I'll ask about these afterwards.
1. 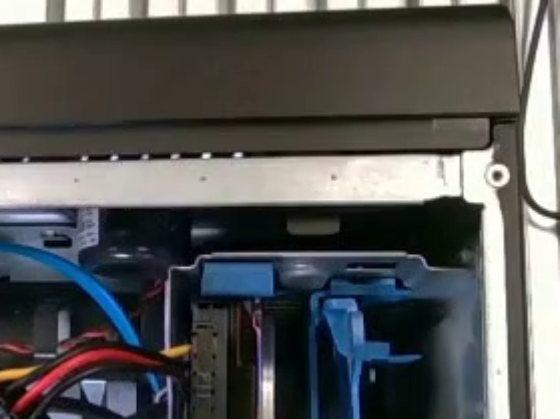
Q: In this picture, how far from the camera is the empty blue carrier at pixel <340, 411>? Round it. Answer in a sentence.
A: It's about 8 inches away.
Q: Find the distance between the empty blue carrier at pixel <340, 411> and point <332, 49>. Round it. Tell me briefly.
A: 4 inches or so.
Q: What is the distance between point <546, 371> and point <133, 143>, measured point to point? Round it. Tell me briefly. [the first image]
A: Roughly 9 inches in a straight line.
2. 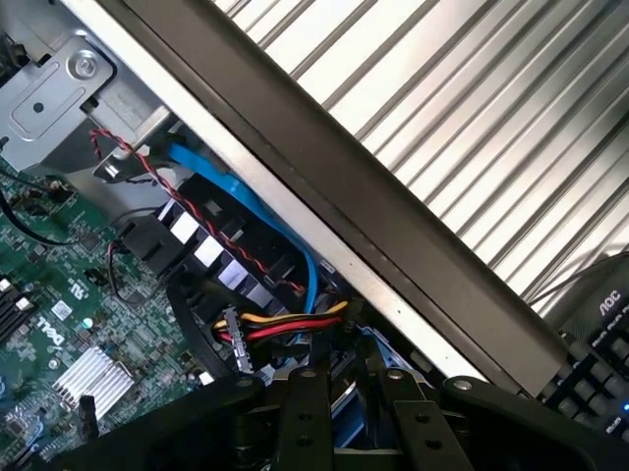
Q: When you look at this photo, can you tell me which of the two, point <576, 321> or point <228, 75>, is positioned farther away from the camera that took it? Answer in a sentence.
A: The more distant is point <576, 321>.
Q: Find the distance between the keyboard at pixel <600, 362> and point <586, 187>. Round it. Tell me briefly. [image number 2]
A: 6 inches or so.
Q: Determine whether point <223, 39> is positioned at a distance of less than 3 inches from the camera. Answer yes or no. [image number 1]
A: no
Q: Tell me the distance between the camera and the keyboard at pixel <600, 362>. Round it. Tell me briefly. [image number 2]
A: Estimated at 12 inches.
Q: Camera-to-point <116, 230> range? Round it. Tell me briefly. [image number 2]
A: 12 inches, roughly.
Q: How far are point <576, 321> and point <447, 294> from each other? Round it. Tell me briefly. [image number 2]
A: ~9 inches
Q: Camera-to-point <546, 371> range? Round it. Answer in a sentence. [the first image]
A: The depth is 13 inches.
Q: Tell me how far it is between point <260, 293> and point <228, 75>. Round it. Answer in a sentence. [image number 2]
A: It comes to 5 inches.
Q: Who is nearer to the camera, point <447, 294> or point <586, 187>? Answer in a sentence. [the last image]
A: I'd say point <447, 294>.
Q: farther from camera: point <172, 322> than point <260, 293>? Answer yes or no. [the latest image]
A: yes
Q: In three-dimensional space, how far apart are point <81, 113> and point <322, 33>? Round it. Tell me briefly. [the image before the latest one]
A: About 2 inches apart.
